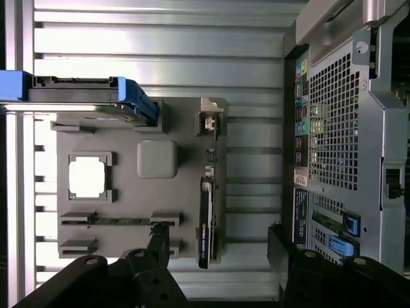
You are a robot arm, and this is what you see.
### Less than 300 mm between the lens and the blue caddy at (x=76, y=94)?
yes

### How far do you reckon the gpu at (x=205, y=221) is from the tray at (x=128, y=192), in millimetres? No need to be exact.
approx. 123 mm

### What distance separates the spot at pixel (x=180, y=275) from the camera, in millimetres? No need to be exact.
approx. 335 mm

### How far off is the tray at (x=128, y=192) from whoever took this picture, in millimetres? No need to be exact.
approx. 325 mm

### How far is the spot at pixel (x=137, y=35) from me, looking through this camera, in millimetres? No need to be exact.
approx. 327 mm

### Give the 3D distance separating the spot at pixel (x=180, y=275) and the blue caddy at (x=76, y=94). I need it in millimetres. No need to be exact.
approx. 265 mm

